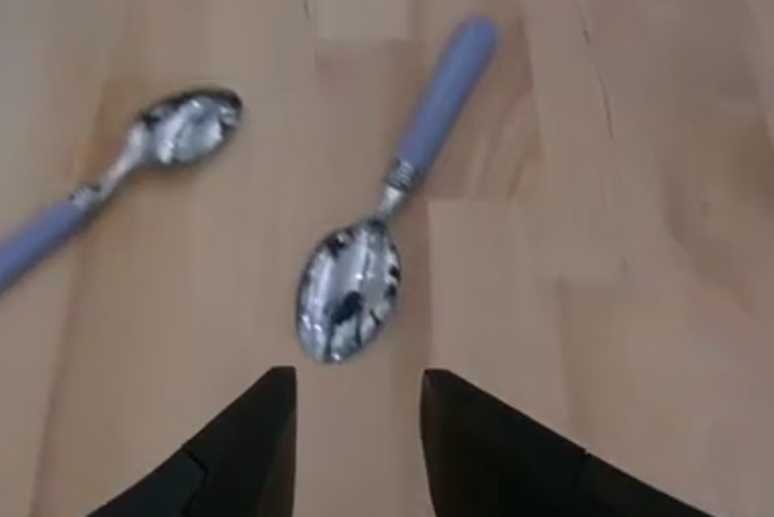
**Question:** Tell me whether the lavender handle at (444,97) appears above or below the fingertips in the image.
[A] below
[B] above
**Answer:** B

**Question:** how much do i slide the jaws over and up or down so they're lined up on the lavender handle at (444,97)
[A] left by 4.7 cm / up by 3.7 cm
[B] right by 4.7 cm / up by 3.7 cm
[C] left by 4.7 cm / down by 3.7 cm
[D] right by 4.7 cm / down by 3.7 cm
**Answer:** B

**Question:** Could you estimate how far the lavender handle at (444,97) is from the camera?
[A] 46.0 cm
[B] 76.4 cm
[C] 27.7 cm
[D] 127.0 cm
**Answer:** C

